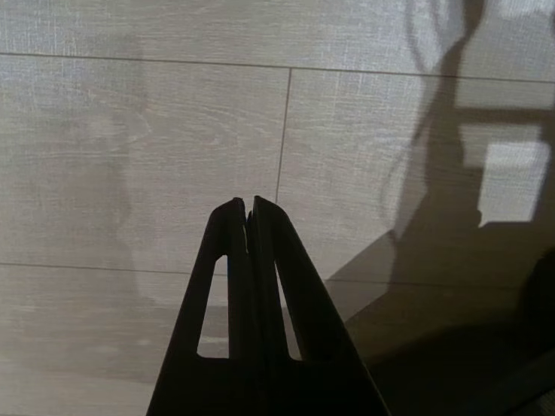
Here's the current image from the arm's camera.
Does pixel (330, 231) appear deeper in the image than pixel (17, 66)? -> yes
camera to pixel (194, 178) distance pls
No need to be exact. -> It's roughly 433 mm from the lens.
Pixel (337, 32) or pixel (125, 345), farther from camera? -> Farther: pixel (125, 345)
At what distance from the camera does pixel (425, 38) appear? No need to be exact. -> 414 mm or so.
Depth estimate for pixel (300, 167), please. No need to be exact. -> I'd estimate 441 mm.
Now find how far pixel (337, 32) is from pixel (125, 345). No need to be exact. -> I'd say 357 mm.
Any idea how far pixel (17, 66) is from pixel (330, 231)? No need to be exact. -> That's roughly 306 mm.
